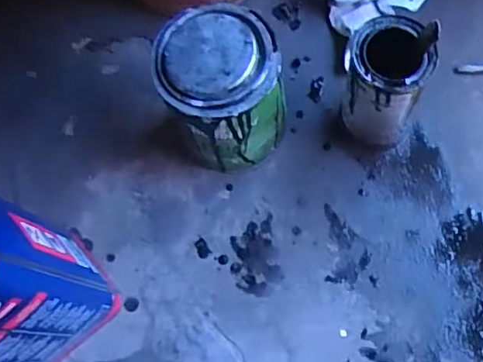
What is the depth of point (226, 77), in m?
0.49
